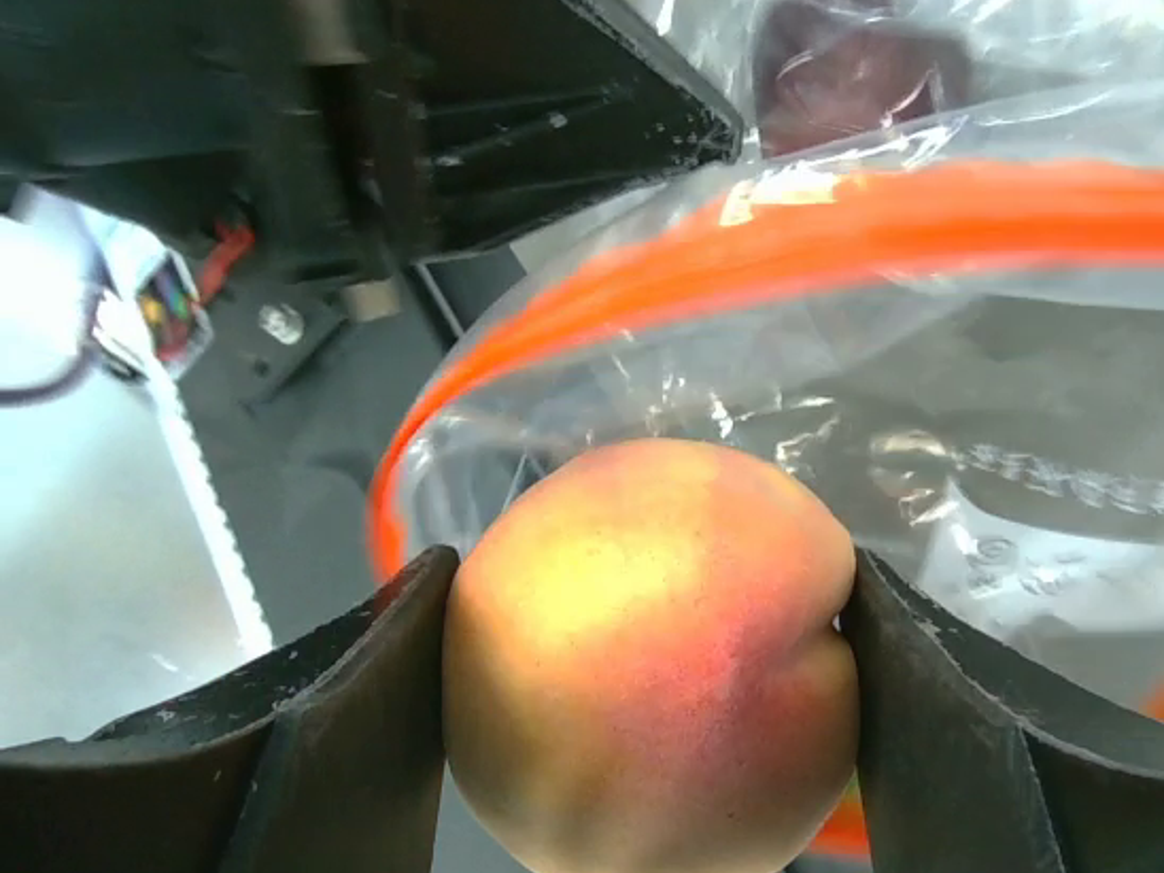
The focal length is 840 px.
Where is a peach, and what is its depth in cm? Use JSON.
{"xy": [653, 689], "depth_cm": 10.5}
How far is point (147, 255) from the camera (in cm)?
36.8
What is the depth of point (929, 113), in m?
0.211
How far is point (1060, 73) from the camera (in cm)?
20.3
